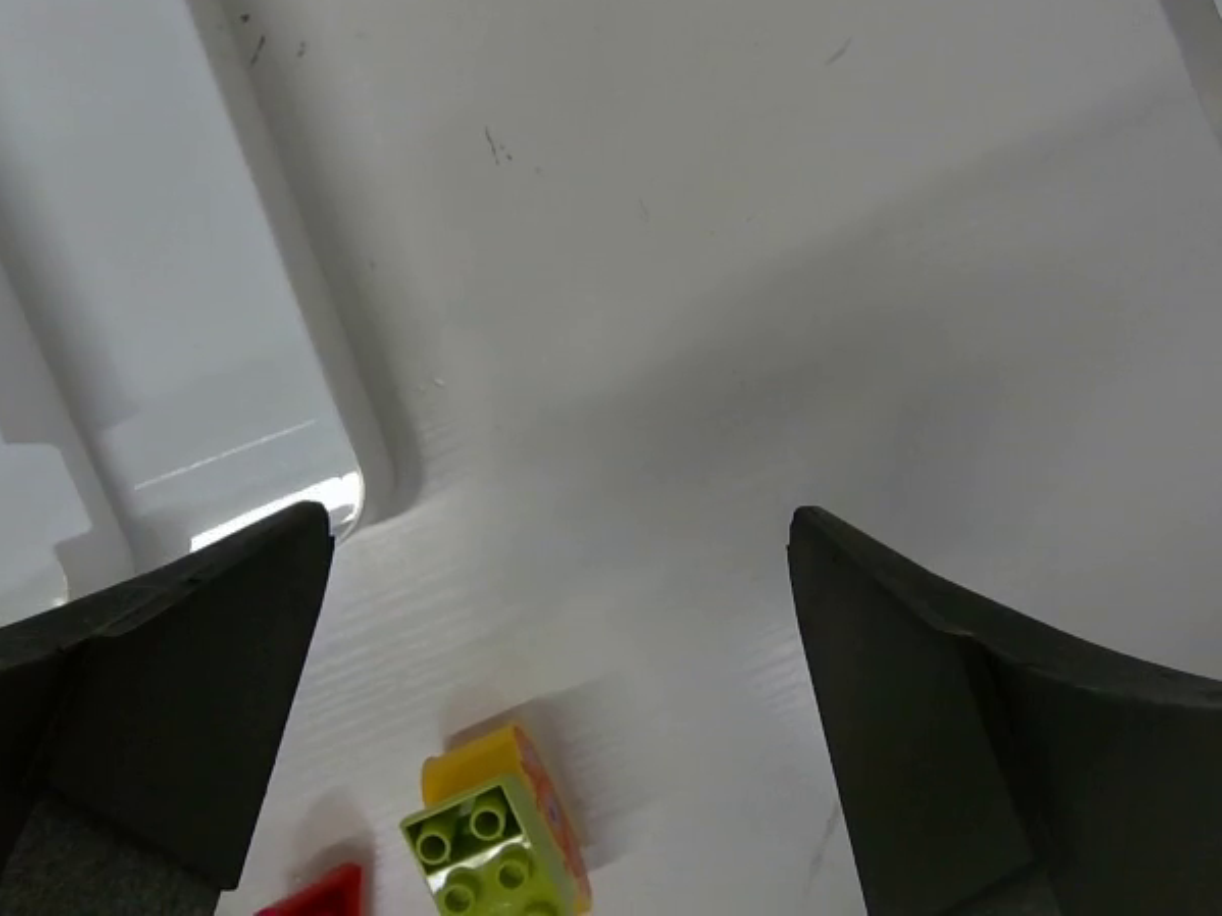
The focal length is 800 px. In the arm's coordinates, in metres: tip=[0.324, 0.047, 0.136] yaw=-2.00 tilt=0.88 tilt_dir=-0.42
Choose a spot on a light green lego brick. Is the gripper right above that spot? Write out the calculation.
Light green lego brick: at (484, 849)
Spot straight below the gripper: (576, 478)
Gap right in the picture ≈ -0.024 m
Gap up in the picture ≈ -0.097 m
Picture right, in the arm's axes = (cos(yaw), sin(yaw)) = (cos(-2.00), sin(-2.00)) = (-0.416, -0.909)
Picture up, in the arm's axes = (-sin(yaw), cos(yaw)) = (0.909, -0.416)
Move = gap right × picture right + gap up × picture up = -0.024 × (-0.416, -0.909) + (-0.097) × (0.909, -0.416) = (-0.078, 0.062) m
Target = tip + move = (0.324, 0.047) + (-0.078, 0.062) = (0.246, 0.109) m
Distance to move = √((-0.078)² + 0.062²) = 0.100 m
Lined up (within 0.02 m)? 0.100 ≥ 0.02, so no
